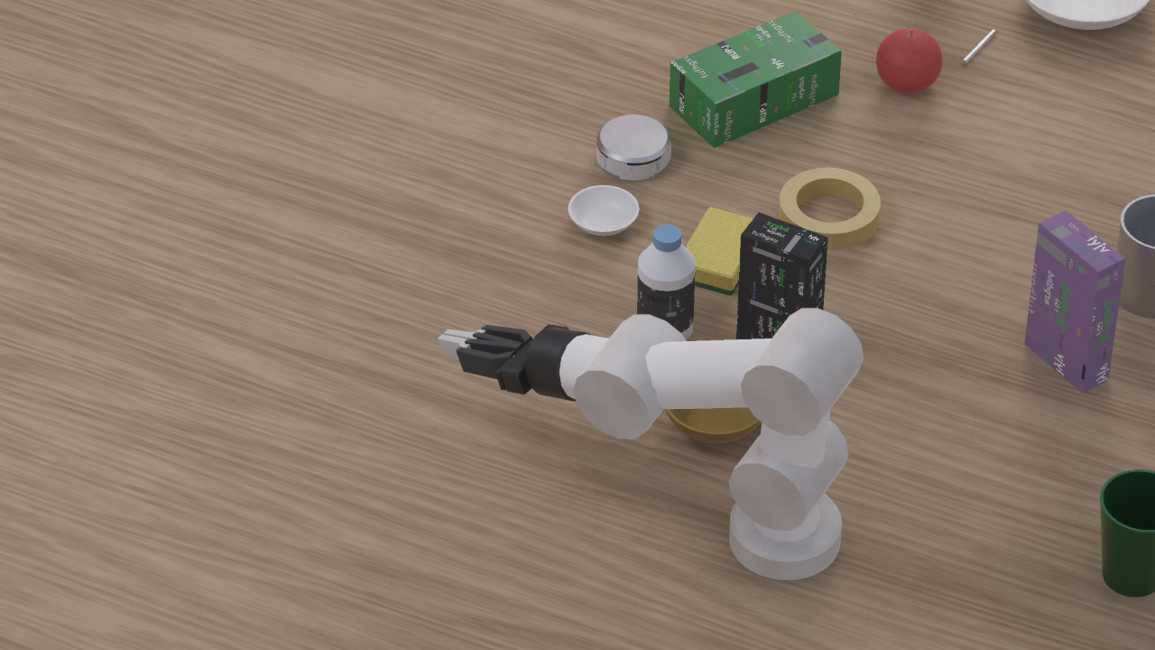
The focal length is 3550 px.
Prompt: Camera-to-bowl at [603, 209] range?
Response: 400 centimetres

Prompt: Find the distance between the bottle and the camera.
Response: 378 centimetres

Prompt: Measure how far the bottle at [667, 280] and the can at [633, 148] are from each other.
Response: 30 centimetres

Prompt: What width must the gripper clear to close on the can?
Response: 8 centimetres

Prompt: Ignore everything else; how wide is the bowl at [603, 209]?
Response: 8 centimetres

